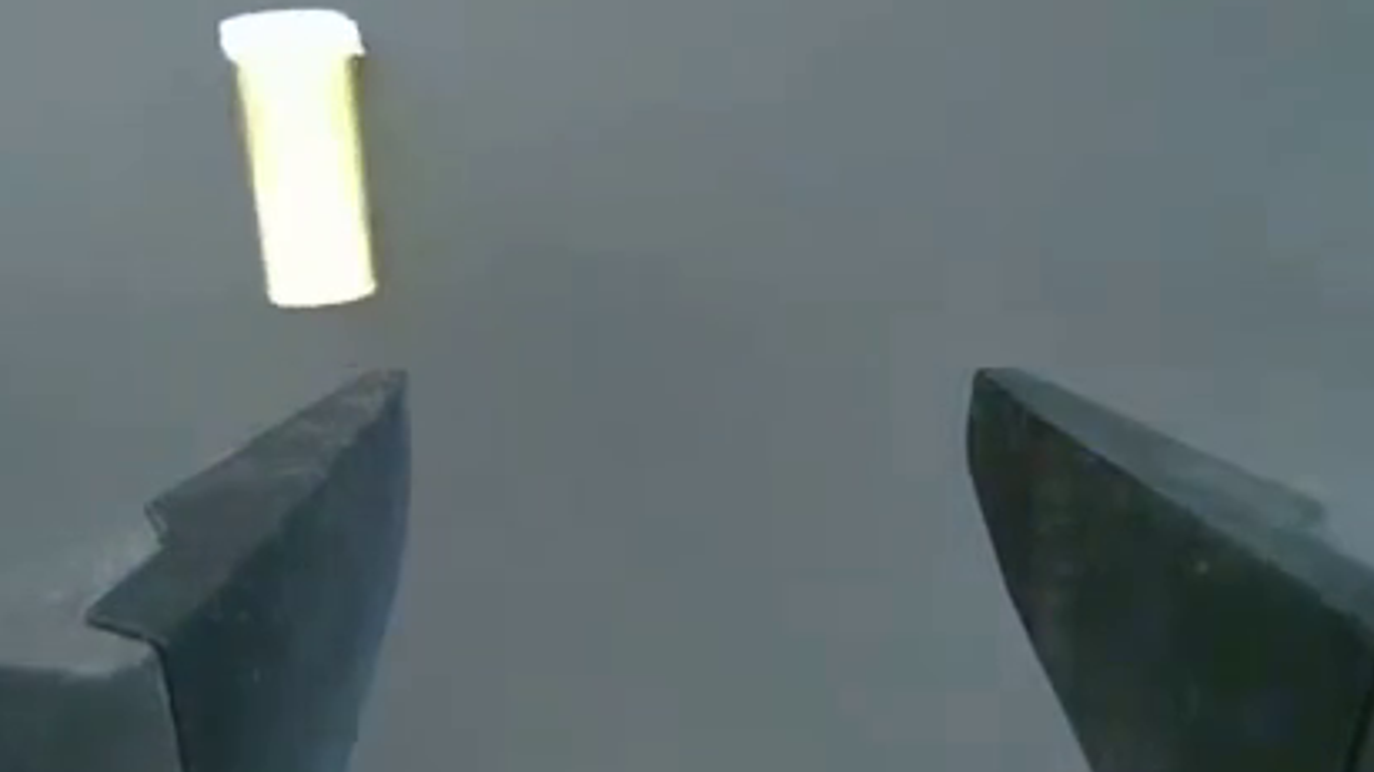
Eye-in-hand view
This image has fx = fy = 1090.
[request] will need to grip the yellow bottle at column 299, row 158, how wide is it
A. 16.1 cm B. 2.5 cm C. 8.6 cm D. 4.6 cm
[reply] B.
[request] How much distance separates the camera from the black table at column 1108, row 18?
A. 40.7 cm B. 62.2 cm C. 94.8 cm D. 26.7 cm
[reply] D.
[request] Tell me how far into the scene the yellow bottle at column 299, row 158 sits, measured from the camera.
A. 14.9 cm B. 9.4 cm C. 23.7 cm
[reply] C.
